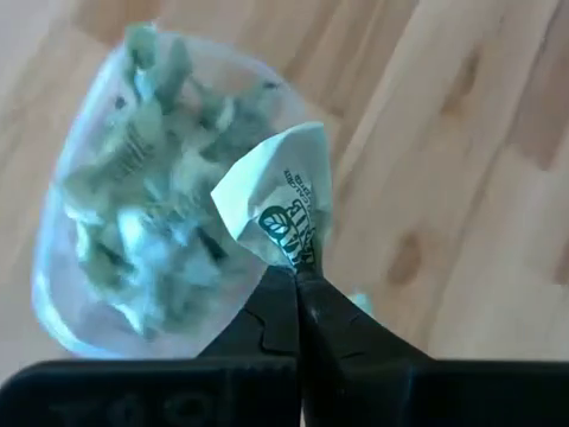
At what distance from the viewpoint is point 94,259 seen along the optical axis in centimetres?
16.2

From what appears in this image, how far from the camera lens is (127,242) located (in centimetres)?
15.9

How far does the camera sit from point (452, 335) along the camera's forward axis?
0.243 metres

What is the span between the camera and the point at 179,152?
0.165 m

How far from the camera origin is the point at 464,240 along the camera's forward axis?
0.817ft

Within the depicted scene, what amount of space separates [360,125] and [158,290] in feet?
0.496

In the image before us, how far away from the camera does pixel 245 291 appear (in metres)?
0.204

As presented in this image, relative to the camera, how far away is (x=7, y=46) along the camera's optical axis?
192 millimetres

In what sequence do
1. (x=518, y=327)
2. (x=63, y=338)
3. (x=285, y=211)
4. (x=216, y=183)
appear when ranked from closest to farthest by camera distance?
(x=285, y=211) < (x=216, y=183) < (x=63, y=338) < (x=518, y=327)

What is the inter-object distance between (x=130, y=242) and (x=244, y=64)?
0.124 meters

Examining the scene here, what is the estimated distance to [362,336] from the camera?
0.219 ft

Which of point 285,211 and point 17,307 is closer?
point 285,211

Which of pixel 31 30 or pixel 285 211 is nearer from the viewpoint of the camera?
pixel 285 211

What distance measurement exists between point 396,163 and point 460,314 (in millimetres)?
103

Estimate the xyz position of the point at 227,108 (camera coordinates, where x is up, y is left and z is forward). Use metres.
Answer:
(0.048, 0.027, 0.175)

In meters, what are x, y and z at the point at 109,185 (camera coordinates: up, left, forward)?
(0.012, 0.073, 0.156)

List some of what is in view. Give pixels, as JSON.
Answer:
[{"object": "clear bin", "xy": [81, 310]}]

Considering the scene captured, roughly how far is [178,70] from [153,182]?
0.168 ft
